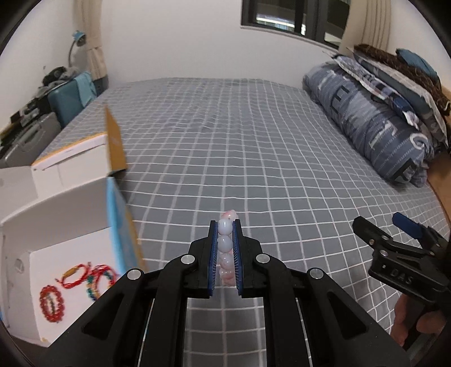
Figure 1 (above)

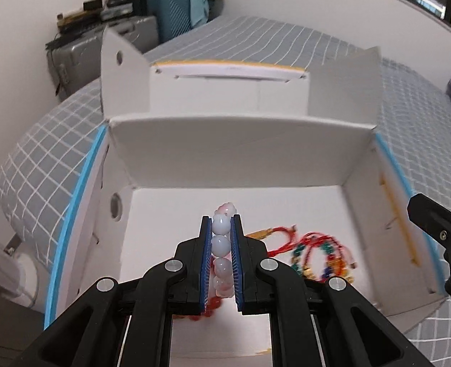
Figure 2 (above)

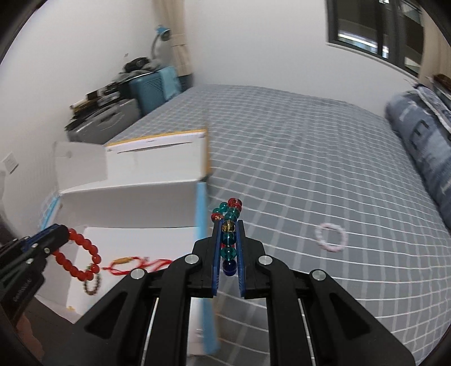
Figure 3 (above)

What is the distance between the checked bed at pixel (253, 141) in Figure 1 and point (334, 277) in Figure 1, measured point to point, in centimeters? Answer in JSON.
{"answer_cm": 46.4}
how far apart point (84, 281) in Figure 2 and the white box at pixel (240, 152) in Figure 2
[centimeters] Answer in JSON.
{"answer_cm": 21.5}
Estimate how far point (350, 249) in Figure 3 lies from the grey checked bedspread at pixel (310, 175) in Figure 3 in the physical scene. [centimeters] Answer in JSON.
{"answer_cm": 24.5}
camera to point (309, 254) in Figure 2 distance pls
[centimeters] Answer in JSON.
{"answer_cm": 25.3}
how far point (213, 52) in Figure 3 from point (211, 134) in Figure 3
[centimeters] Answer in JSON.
{"answer_cm": 79.2}
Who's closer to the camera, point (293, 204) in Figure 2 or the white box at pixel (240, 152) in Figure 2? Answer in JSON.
{"answer": "white box at pixel (240, 152) in Figure 2"}
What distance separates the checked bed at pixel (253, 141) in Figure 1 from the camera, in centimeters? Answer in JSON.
{"answer_cm": 56.1}
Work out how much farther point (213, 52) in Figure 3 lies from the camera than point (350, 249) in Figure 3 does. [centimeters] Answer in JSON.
{"answer_cm": 70.3}
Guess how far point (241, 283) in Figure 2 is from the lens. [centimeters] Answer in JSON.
{"answer_cm": 7.0}
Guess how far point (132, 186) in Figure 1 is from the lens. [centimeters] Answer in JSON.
{"answer_cm": 37.0}
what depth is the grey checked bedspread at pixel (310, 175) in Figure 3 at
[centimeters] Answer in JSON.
{"answer_cm": 45.4}
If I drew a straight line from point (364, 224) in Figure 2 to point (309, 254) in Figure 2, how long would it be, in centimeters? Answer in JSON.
{"answer_cm": 9.7}
